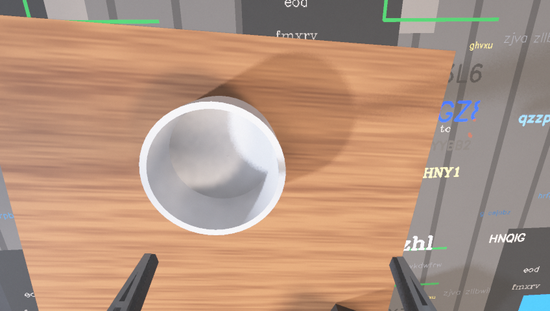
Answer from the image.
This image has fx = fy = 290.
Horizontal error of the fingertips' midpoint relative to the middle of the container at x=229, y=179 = 4.0 cm
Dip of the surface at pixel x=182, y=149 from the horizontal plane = 0 degrees
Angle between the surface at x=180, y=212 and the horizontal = 87 degrees
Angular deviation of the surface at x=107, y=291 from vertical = 90 degrees
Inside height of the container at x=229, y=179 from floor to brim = 3.7 cm
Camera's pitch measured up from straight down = 20 degrees
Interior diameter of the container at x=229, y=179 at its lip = 7.6 cm
